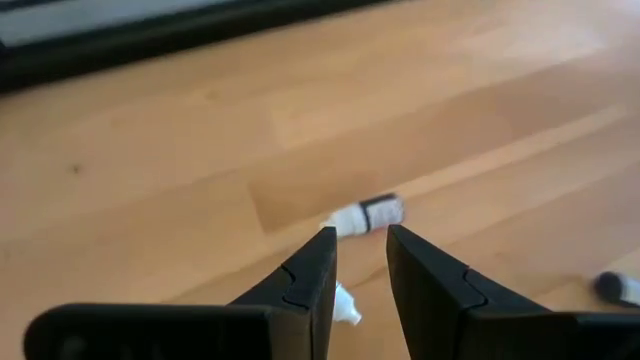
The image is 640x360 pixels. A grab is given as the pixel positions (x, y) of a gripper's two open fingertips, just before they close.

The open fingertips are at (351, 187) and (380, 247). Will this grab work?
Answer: Yes

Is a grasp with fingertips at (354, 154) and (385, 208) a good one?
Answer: No

